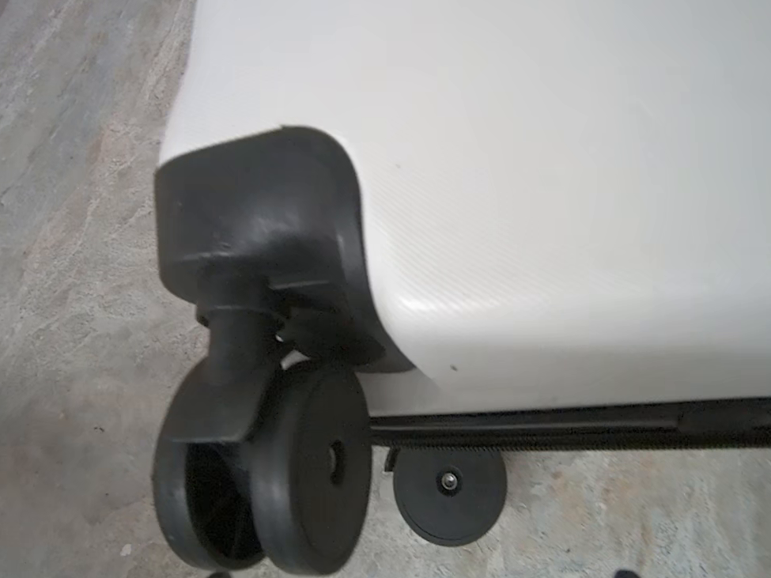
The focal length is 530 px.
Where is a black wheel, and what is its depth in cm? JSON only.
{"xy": [450, 485], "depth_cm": 27.3}
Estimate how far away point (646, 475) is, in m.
0.279
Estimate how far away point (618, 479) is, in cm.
28.3
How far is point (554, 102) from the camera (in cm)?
11.3
